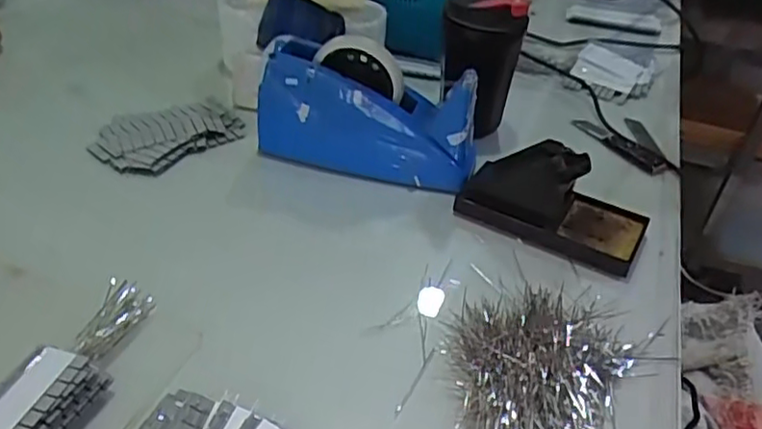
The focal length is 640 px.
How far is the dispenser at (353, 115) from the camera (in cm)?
62.1
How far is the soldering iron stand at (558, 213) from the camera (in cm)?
57.1
